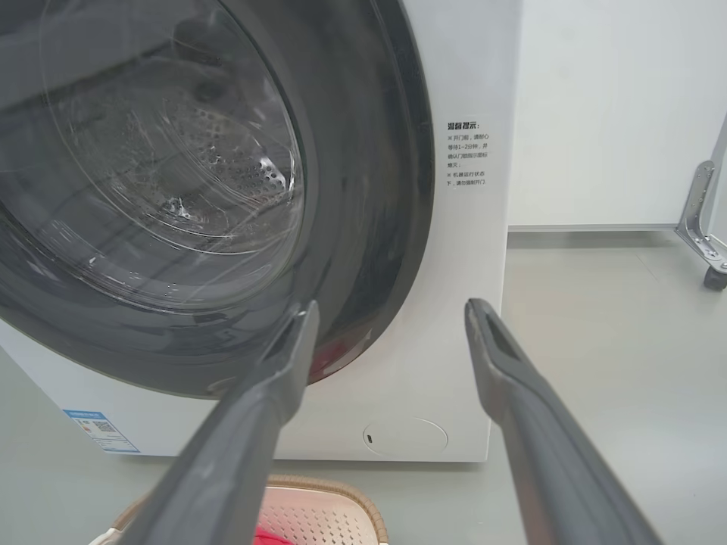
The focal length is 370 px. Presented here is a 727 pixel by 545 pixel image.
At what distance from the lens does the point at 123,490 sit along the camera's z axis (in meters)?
0.592

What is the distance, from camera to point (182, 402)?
19.14 inches

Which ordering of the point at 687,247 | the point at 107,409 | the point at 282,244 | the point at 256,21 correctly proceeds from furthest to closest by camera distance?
the point at 687,247
the point at 107,409
the point at 282,244
the point at 256,21

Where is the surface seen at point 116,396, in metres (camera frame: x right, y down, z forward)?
(-0.320, 0.162, 0.501)

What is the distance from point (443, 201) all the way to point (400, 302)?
8.7 centimetres

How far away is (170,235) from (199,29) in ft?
0.612

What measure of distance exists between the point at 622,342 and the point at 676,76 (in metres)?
0.555

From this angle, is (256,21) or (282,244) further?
(282,244)

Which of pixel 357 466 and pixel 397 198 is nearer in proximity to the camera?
pixel 397 198

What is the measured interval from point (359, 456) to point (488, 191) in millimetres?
405

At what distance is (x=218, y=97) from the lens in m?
0.309

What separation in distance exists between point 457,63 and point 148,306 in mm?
353

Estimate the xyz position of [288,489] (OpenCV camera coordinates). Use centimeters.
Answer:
(-8.3, 23.8, 39.9)

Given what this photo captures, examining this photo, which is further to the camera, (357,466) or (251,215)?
(357,466)

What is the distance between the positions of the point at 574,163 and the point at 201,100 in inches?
31.85

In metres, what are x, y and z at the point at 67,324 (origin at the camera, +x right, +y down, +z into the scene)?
(-0.293, 0.052, 0.390)

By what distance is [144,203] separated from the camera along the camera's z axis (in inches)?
14.78

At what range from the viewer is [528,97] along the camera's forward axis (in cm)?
79.0

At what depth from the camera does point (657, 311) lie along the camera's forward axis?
2.346ft

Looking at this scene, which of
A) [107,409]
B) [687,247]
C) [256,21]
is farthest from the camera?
[687,247]

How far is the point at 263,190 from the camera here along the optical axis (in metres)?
0.345

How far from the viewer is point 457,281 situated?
334 mm

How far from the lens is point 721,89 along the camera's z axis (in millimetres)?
694
